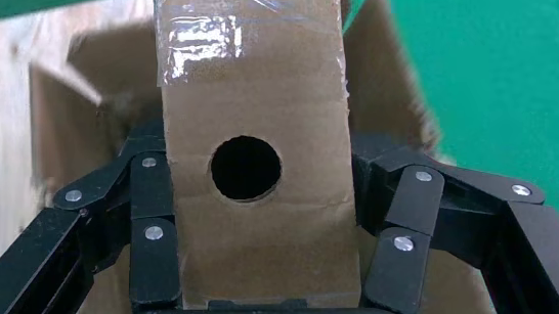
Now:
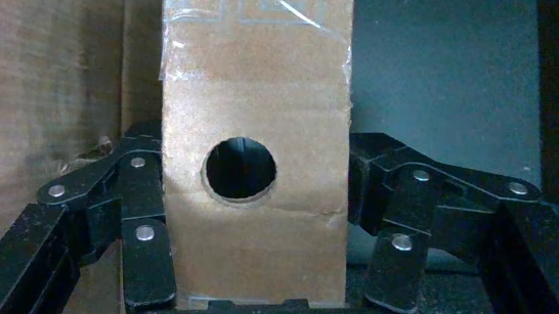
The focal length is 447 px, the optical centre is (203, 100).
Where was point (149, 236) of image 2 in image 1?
on the gripper
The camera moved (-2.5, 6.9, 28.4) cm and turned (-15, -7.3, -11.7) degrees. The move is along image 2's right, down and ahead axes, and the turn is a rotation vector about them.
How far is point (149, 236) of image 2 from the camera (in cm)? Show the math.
In image 1: it moves with the camera, so can't triangulate
Depth by eye ~ 9.6 cm
